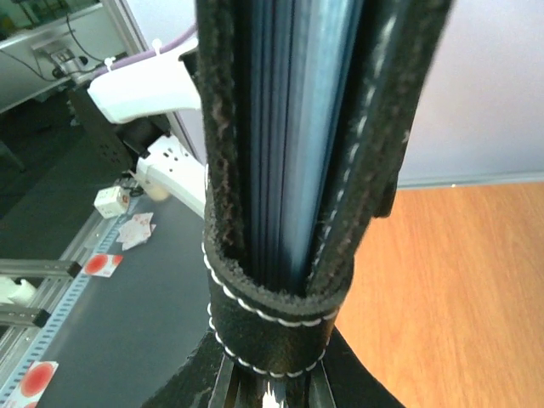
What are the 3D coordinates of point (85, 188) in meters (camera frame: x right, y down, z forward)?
(-1.440, -0.104, 2.596)

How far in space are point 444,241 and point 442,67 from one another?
302 mm

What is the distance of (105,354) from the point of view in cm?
57.0

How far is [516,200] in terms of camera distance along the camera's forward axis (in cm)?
59.7

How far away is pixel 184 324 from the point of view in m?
0.574

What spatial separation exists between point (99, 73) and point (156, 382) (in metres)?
0.448

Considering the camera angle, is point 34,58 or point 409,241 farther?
point 34,58

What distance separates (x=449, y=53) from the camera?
21.98 inches

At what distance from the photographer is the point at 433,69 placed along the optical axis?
58.0 centimetres

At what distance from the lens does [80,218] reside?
2.314 m

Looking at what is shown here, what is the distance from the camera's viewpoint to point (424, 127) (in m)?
0.660

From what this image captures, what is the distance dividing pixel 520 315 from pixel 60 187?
305.5cm

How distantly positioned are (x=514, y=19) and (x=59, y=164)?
133.24 inches

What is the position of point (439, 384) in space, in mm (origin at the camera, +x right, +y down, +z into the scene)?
(219, 235, 425)

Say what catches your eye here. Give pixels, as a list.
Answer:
- wallet [289, 153]

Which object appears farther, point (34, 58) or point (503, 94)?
point (34, 58)

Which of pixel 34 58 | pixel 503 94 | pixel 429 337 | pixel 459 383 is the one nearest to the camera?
pixel 459 383

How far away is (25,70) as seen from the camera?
703mm
